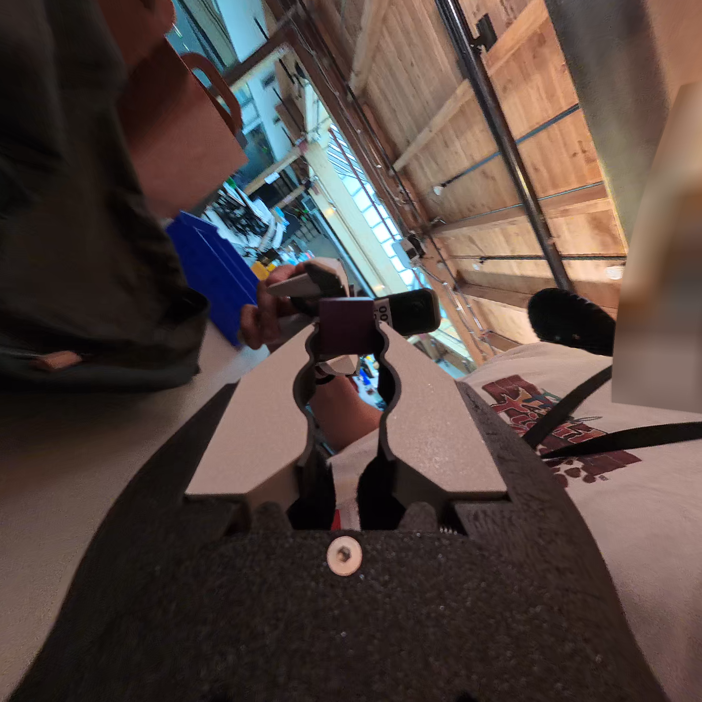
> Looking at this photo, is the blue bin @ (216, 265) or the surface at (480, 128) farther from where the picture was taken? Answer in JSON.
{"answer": "surface at (480, 128)"}
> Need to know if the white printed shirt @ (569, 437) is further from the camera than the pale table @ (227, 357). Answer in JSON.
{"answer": false}
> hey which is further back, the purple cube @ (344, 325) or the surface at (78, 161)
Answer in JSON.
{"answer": "surface at (78, 161)"}
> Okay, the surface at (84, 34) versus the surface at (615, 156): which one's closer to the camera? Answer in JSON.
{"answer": "surface at (84, 34)"}
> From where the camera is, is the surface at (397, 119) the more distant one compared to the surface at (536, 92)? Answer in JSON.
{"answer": true}
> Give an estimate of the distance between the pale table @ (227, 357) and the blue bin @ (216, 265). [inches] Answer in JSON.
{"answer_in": 7.5}
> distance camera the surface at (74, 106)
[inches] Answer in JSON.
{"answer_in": 10.0}
